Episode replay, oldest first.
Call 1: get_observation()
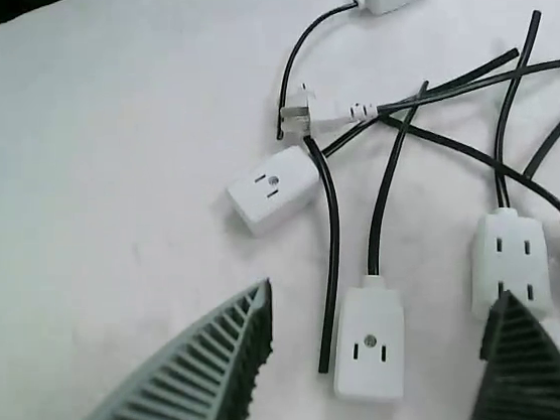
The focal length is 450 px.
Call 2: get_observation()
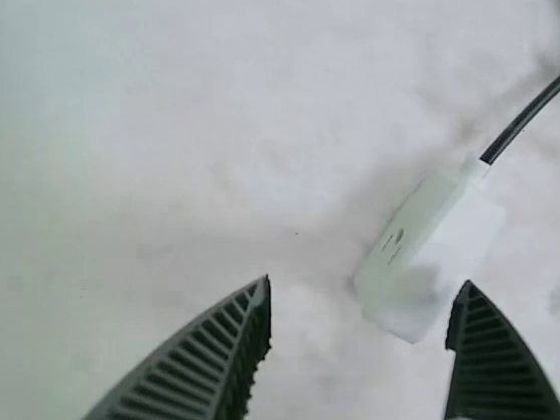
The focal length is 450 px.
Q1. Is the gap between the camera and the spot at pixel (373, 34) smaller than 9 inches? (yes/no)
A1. yes

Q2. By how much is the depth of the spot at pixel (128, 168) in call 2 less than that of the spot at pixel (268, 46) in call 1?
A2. 6.4 inches

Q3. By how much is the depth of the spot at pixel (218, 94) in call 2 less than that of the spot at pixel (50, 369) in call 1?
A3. 4.0 inches

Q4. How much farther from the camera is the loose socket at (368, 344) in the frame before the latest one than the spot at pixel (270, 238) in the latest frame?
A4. 1.6 inches

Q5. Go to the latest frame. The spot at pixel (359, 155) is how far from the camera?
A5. 5.8 inches

